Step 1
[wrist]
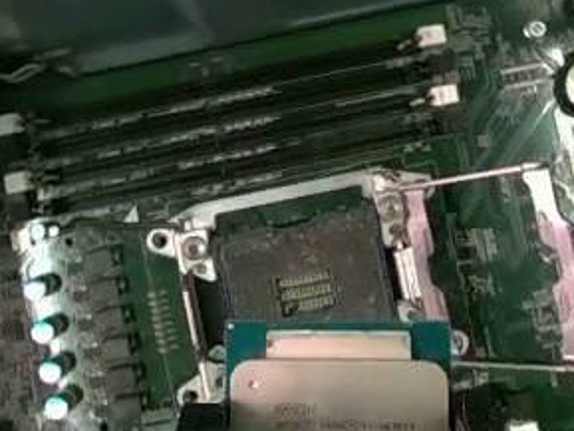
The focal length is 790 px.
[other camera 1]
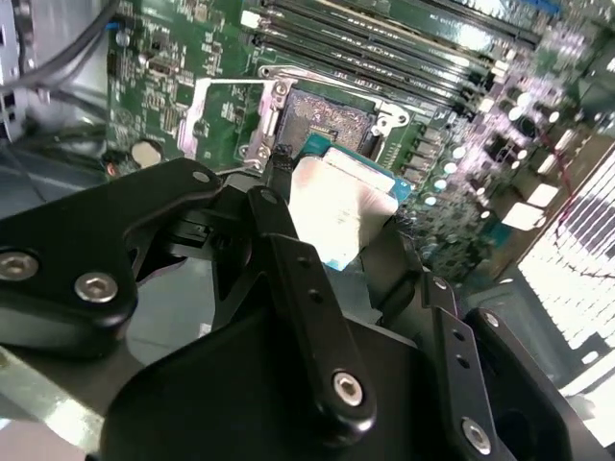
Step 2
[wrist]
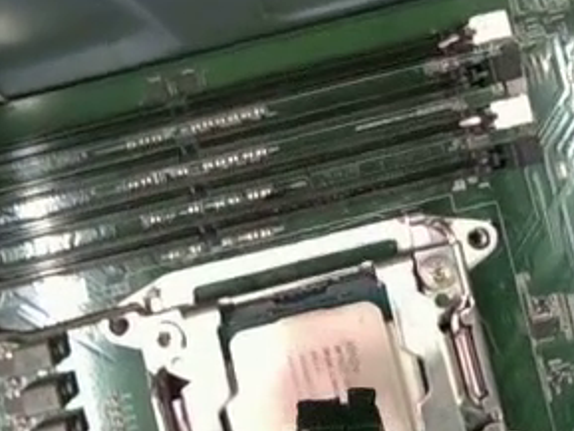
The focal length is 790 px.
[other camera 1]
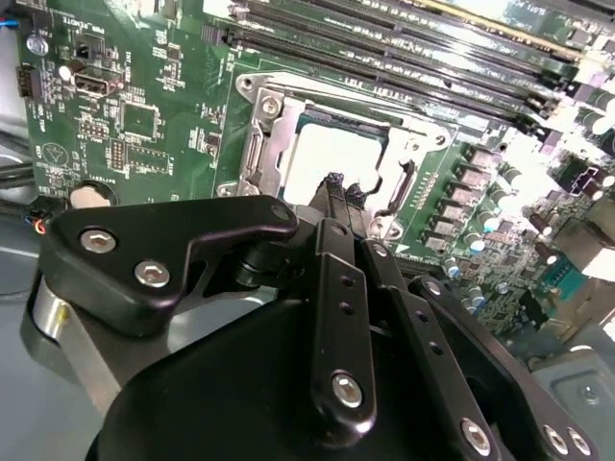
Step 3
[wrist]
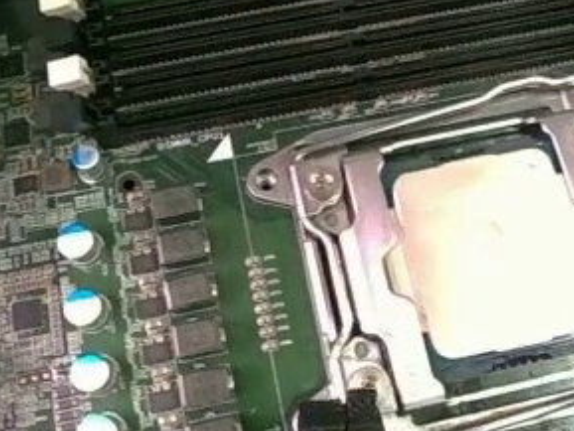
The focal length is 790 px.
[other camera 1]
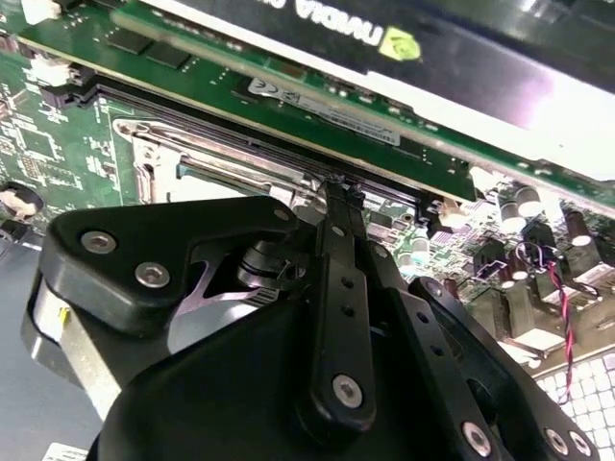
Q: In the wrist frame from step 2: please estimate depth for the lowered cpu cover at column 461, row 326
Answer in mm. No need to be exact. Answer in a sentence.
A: The distance from the camera to the lowered cpu cover at column 461, row 326 is 197 mm.
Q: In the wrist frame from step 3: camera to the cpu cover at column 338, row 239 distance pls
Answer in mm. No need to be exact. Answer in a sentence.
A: The range from the camera to the cpu cover at column 338, row 239 is 181 mm.
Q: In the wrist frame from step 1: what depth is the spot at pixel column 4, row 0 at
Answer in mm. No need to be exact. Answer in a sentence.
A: The spot at pixel column 4, row 0 has a depth from the camera of 188 mm.
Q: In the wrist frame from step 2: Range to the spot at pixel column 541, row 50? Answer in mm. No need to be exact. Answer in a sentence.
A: The z-distance from the camera to the spot at pixel column 541, row 50 is 197 mm.
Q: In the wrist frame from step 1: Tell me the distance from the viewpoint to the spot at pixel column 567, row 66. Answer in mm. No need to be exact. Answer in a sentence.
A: The spot at pixel column 567, row 66 sits 273 mm from the camera.
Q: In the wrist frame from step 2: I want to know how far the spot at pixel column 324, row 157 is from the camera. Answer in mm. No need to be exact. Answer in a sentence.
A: In camera coordinates, the spot at pixel column 324, row 157 has a depth of 199 mm.
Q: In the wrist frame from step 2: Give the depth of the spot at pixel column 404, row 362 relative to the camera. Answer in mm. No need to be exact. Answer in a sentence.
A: The distance from the camera to the spot at pixel column 404, row 362 is 197 mm.
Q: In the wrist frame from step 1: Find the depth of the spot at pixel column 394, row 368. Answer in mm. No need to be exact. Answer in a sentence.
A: The spot at pixel column 394, row 368 has a depth from the camera of 155 mm.
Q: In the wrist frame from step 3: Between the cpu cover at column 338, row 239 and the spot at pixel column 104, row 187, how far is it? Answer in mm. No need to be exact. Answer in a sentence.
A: Between the spot at pixel column 104, row 187 and the cpu cover at column 338, row 239, the distance is 57 mm.
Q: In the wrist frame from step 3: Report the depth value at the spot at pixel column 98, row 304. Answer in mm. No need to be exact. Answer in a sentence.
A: From the lens, the spot at pixel column 98, row 304 is about 173 mm away.
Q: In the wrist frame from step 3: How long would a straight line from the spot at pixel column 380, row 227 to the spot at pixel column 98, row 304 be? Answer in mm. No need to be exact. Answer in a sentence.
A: The Euclidean distance from the spot at pixel column 380, row 227 to the spot at pixel column 98, row 304 measures 64 mm.
